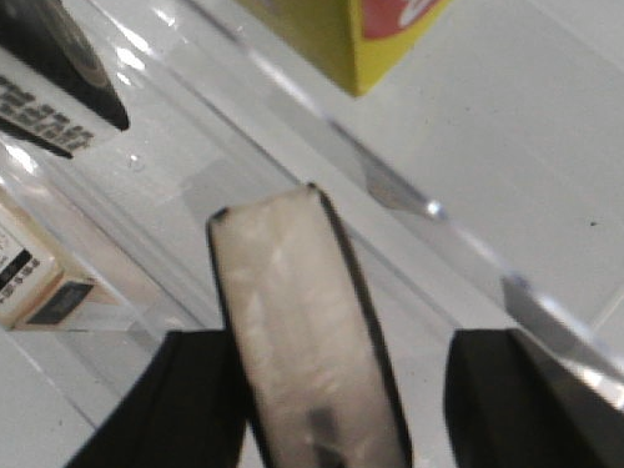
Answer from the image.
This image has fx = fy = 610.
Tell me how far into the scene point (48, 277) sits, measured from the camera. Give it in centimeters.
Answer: ~17.9 cm
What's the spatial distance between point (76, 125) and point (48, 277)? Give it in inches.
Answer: ~1.7 in
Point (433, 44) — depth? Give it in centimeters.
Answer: ~27.5 cm
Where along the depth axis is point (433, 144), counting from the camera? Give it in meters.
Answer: ~0.268 m
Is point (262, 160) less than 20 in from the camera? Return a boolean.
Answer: true
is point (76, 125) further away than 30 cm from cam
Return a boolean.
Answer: false
